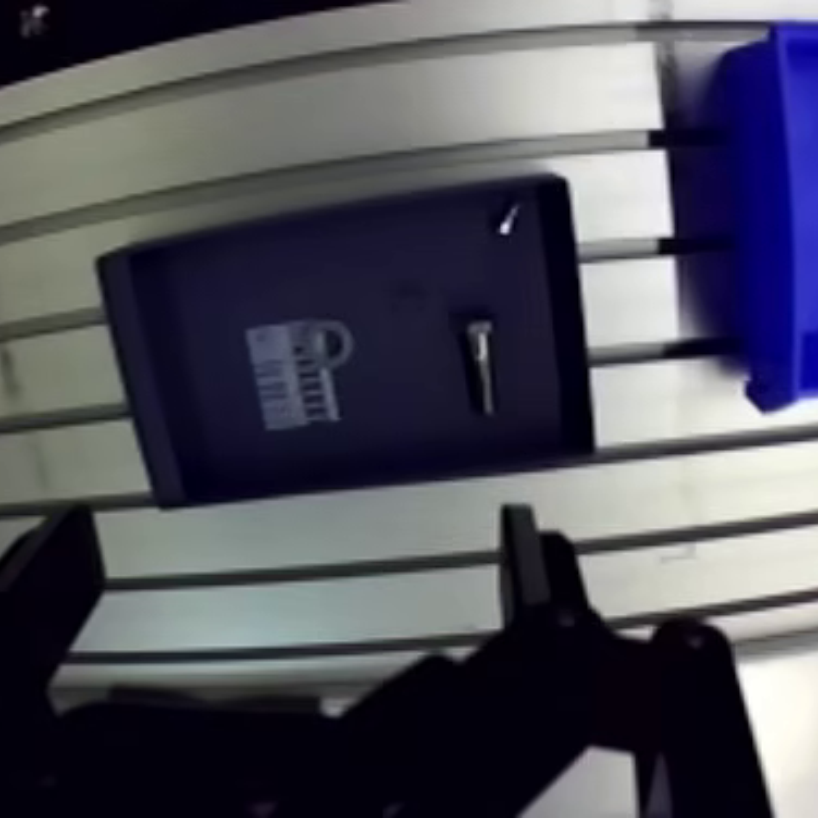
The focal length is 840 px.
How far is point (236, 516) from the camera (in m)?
0.420
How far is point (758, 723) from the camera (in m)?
0.451
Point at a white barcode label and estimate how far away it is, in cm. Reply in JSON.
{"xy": [296, 346], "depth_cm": 38.1}
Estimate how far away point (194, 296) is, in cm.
37.4
